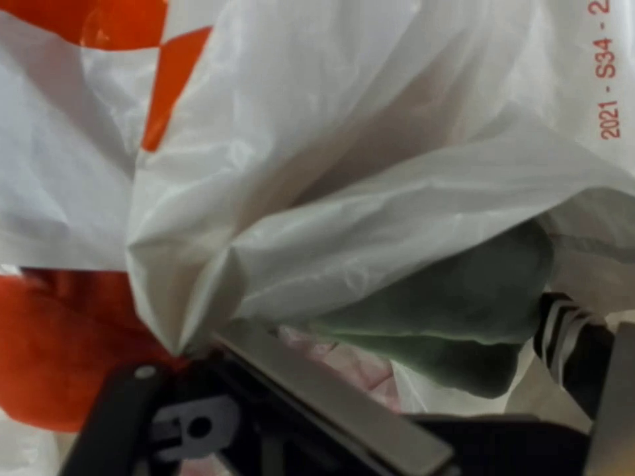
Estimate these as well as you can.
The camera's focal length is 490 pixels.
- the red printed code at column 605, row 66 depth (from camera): 188 millimetres
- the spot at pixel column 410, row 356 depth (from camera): 165 millimetres
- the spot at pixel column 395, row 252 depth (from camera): 123 millimetres
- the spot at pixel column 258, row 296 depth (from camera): 125 millimetres
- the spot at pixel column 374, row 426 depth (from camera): 83 millimetres
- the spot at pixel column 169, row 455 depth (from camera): 106 millimetres
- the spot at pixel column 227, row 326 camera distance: 121 millimetres
